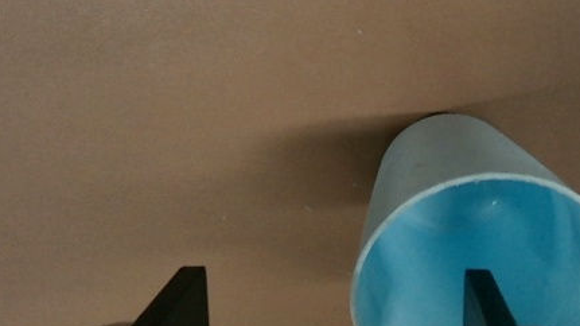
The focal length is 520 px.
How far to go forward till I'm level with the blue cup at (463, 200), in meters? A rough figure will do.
Looks like 0.06 meters.
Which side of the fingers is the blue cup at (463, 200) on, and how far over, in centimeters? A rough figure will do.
Close to 5 centimeters to the right.
